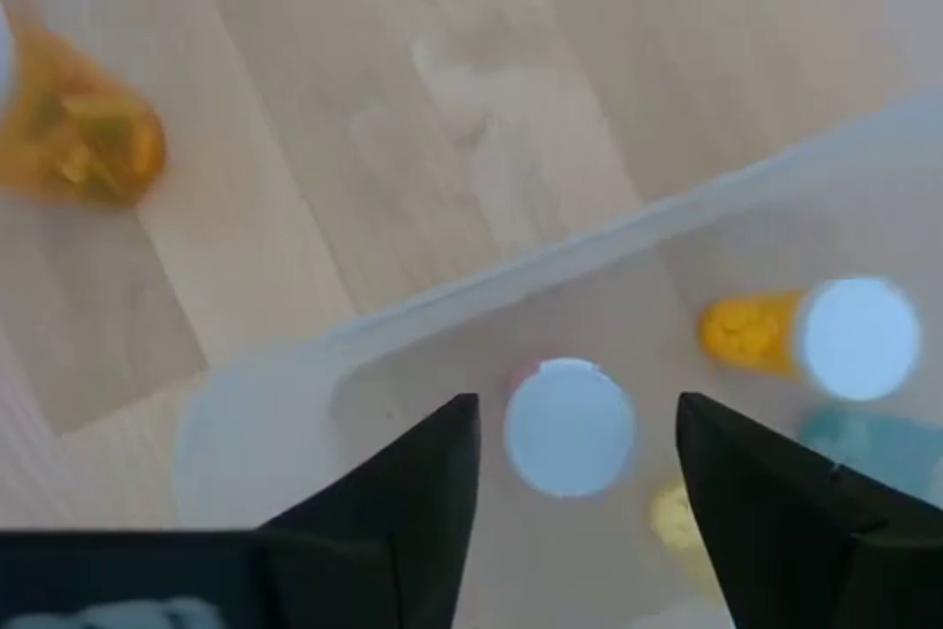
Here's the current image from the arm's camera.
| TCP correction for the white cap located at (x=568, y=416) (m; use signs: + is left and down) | (0.002, 0.002) |
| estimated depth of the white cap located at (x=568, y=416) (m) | 0.111 |
